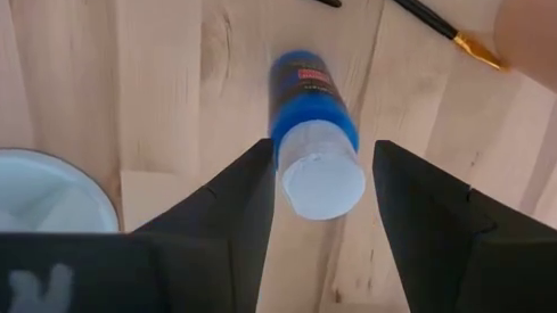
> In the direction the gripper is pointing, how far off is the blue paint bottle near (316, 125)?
0.9 centimetres
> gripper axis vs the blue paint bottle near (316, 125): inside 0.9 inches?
yes
